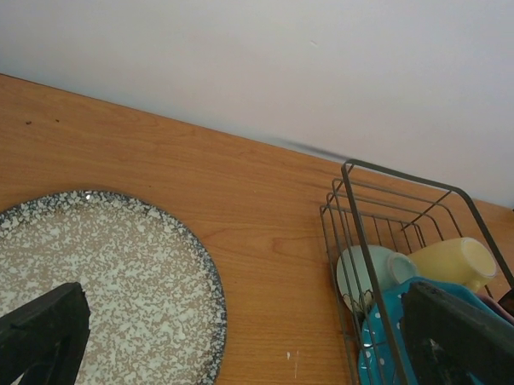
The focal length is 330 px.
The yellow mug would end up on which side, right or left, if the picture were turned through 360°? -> right
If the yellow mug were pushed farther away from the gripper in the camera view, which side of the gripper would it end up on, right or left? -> right
